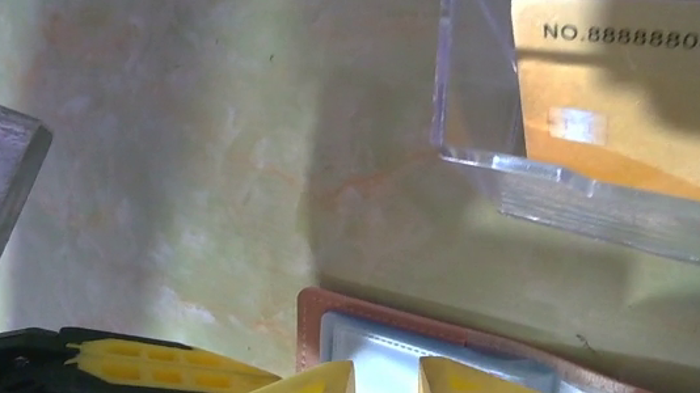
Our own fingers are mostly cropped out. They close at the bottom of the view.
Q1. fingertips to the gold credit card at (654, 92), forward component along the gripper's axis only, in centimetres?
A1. Approximately 1.3 cm.

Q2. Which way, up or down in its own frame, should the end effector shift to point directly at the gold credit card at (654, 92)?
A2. Up.

